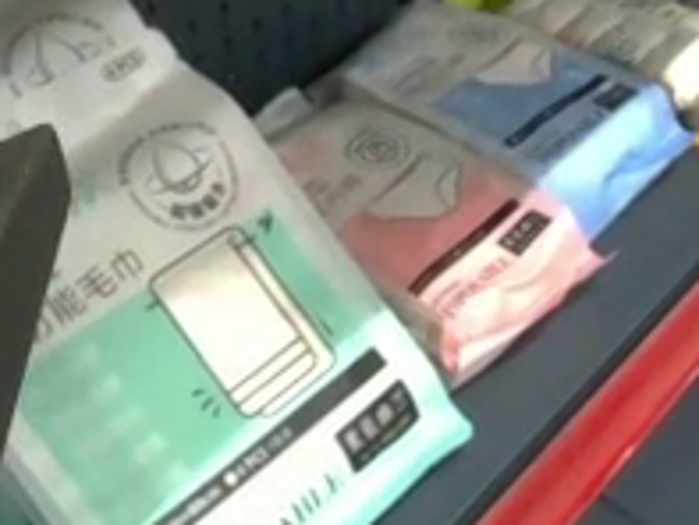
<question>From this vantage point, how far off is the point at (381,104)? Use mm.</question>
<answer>Approximately 693mm</answer>
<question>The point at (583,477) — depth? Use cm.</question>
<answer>Approximately 58.0cm</answer>
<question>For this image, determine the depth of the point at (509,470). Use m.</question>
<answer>Approximately 0.556m</answer>
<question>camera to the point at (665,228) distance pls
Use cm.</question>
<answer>Approximately 65.5cm</answer>
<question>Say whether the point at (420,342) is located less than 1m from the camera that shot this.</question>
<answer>Yes</answer>
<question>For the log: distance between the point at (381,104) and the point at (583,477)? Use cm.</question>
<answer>Approximately 25.0cm</answer>
